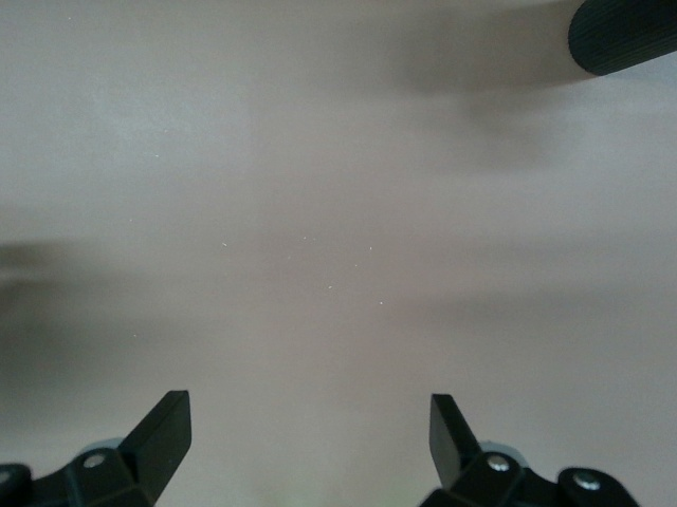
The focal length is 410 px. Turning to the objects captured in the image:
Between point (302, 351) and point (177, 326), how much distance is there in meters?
0.183

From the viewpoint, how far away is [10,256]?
0.567 metres

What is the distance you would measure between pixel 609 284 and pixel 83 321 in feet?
2.472

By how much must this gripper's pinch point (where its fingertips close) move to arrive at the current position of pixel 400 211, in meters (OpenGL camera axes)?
(0.090, 0.118, -0.386)

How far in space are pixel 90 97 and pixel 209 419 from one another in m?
0.482

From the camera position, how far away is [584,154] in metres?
0.531

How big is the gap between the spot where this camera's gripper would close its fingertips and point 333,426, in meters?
0.502

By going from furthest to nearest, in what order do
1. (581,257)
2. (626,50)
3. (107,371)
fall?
1. (107,371)
2. (581,257)
3. (626,50)

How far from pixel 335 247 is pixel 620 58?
392mm

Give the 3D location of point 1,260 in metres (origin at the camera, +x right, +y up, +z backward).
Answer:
(-0.476, -0.007, -0.568)

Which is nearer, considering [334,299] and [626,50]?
[626,50]

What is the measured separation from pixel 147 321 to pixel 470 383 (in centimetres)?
48.1

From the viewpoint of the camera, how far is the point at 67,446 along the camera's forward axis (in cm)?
63.5

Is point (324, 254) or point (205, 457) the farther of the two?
point (205, 457)

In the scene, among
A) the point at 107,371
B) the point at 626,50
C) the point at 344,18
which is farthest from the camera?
the point at 107,371

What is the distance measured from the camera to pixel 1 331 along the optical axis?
1.942ft

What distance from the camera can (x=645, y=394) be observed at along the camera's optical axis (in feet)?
1.992

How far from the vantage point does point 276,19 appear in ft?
1.635

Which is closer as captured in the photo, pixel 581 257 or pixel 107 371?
pixel 581 257

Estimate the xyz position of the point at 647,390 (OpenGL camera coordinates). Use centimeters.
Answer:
(45.8, -20.2, -60.6)

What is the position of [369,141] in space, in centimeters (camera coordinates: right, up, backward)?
(3.7, 14.8, -52.9)

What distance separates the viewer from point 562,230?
0.554 metres

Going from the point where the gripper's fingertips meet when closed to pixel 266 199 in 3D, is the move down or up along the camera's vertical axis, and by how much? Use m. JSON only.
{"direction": "up", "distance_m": 0.135}

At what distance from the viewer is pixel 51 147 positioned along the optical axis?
0.534 meters

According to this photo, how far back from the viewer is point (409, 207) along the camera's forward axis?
1.799ft

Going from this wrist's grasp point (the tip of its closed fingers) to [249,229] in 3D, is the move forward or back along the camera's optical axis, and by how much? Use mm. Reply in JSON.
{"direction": "forward", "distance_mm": 393}

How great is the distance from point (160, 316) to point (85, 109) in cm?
29.2
